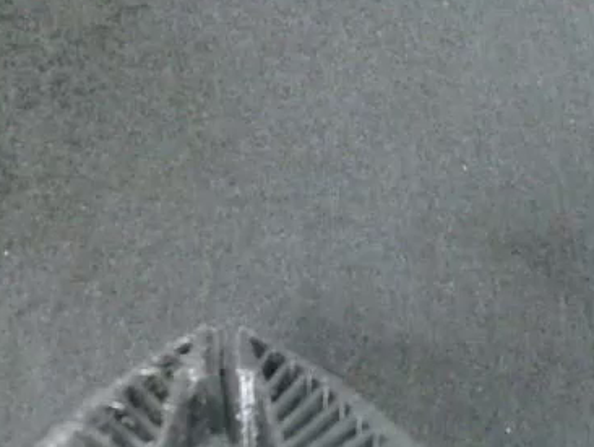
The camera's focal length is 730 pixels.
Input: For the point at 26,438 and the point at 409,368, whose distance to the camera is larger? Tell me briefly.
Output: That's the point at 409,368.
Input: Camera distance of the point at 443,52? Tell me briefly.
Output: Its depth is about 8.4 in.
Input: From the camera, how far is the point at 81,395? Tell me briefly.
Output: Around 6.2 in.
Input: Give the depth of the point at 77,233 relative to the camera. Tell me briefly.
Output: Approximately 6.7 in.
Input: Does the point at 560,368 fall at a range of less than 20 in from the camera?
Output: yes
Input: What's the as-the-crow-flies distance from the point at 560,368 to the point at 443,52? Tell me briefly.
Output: Just about 3.7 in.
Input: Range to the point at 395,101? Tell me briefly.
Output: Its depth is about 8.0 in.
